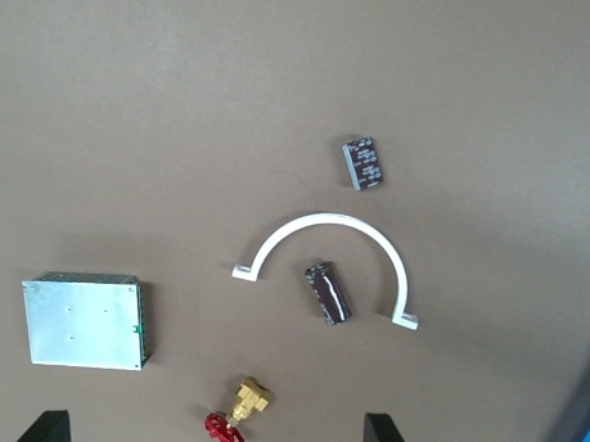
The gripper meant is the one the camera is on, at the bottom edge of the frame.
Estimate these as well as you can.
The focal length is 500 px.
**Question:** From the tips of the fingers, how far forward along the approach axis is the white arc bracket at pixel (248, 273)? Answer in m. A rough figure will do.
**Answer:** 0.36

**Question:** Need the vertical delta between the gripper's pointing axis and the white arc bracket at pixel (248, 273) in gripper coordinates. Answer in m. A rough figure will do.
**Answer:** up 0.01

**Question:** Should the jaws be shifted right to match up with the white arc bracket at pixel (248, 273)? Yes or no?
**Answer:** yes

